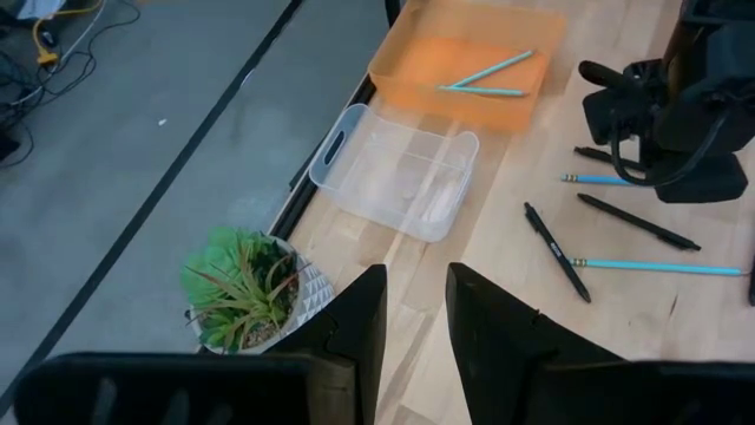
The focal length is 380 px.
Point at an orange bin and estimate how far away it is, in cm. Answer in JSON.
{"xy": [452, 37], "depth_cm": 67.5}
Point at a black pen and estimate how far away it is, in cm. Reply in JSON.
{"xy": [531, 213], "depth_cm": 50.1}
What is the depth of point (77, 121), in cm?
210.3
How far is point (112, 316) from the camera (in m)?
1.523
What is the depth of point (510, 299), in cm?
8.1
